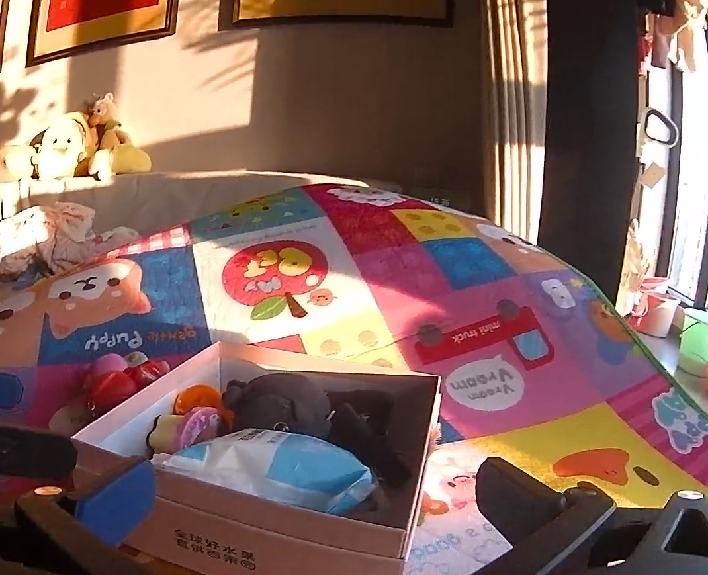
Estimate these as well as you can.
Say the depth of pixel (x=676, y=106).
9.0ft

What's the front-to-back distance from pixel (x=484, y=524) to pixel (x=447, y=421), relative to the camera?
0.5ft

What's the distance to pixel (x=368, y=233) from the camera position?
2.2ft

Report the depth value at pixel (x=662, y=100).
9.1ft

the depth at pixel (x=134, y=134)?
5.0ft

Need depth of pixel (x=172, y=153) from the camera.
5.0ft

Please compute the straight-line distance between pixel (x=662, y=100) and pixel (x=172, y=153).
10.3ft

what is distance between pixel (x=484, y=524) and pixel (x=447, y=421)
0.5ft

